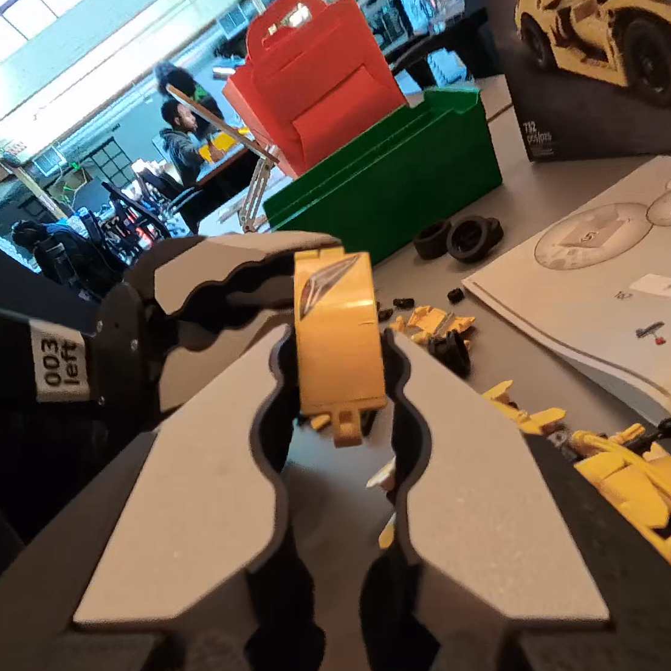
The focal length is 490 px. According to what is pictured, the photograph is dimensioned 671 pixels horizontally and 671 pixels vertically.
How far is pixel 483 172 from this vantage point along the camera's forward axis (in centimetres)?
56.4

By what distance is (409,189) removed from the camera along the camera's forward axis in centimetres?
55.9

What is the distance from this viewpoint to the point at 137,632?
0.193 feet

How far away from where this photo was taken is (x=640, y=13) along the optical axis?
15.05 inches

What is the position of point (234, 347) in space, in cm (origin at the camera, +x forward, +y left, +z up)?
(18.3, 3.7, -0.6)

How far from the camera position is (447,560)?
67 mm

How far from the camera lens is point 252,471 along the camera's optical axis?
0.083 m

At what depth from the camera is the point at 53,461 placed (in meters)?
0.377

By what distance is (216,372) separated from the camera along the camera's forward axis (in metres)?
0.190

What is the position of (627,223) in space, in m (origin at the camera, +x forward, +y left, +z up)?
(0.371, -0.218, 0.080)

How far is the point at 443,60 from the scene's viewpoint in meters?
4.145
